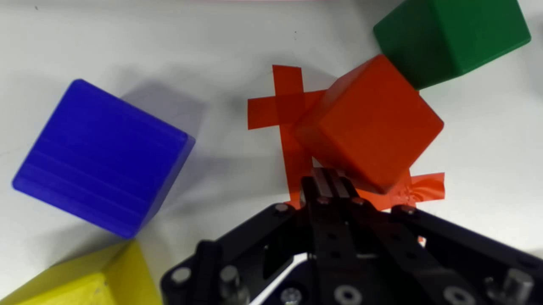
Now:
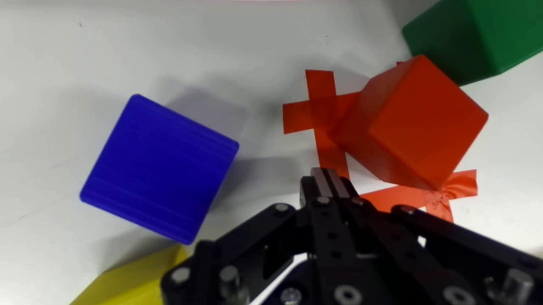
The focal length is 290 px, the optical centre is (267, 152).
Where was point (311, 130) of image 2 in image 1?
[276, 127]
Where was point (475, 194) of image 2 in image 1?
[442, 197]
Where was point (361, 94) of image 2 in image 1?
[326, 92]
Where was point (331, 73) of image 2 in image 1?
[299, 69]
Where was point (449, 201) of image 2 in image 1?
[416, 204]
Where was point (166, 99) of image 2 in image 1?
[124, 92]
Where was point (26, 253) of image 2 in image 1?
out of view
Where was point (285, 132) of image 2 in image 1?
[249, 128]
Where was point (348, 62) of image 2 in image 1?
[316, 59]
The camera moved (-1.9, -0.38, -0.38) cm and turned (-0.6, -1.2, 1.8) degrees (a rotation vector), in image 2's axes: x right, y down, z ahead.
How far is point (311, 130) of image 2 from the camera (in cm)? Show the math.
In image 1: (276, 127)
Lens distortion: small
With the camera's turn undone = (276, 127) rotated by (0.6, 1.2, -1.8) degrees = (281, 124)
Parallax in x = 281 - 311 = -30 px
Pixels from centre = 281 - 267 = 14 px
Depth = (focal length * move right - pixels from centre * move ahead) / parallax = (290 * (-1.9) - 14 * (-0.38)) / (-30) = (-551 - (-5.32)) / (-30) = -545.68 / (-30) = 18.2 cm
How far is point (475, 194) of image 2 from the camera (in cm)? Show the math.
In image 1: (442, 197)
Lens distortion: small
With the camera's turn undone = (442, 197) rotated by (0.6, 1.2, -1.8) degrees = (451, 189)
Parallax in x = 451 - 475 = -24 px
Pixels from centre = 451 - 267 = 184 px
Depth = (focal length * move right - pixels from centre * move ahead) / parallax = (290 * (-1.9) - 184 * (-0.38)) / (-24) = (-551 - (-69.92)) / (-24) = -481.08 / (-24) = 20.0 cm
